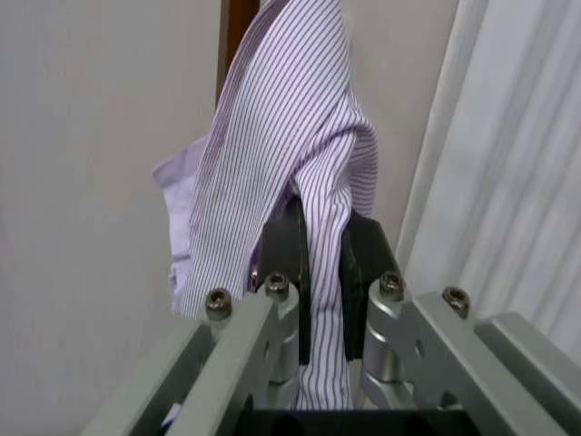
Estimate depth: the thin striped shirt at 290,136.

5.1 inches

What's the camera depth reading for point 428,44?

20.0 inches

Estimate the distance between the camera and point 399,197.

23.6 inches

Need depth of point 174,24 from the camera.

15.8 inches

